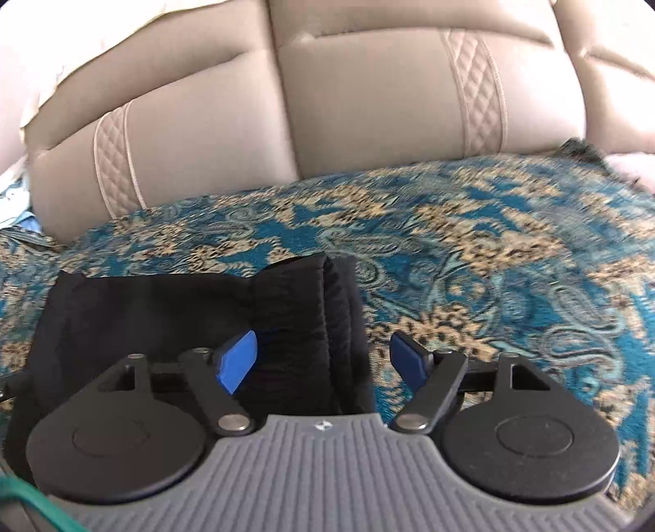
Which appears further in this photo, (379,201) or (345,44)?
(345,44)

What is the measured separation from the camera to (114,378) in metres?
0.070

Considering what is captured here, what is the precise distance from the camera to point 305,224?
1.001 ft

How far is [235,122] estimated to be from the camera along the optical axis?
1.498 ft

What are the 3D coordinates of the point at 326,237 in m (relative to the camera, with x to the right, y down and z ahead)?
(0.002, -0.020, 0.278)

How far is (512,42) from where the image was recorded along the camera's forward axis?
0.396m

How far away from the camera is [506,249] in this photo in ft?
0.717

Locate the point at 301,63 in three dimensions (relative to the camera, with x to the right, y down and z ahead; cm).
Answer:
(-3.7, -33.2, 44.2)

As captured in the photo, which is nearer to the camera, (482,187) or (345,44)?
(482,187)

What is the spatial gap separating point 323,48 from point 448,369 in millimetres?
527

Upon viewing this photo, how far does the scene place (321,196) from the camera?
1.175ft

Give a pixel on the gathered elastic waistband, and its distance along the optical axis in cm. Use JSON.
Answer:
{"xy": [327, 311], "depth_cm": 14.3}

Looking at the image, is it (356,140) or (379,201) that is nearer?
(379,201)

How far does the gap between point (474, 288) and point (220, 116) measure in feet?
1.503

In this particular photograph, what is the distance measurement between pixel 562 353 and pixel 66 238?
829 mm

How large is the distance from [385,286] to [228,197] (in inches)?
13.29

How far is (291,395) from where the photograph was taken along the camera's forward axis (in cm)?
12.4

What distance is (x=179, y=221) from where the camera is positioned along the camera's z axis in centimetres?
40.3
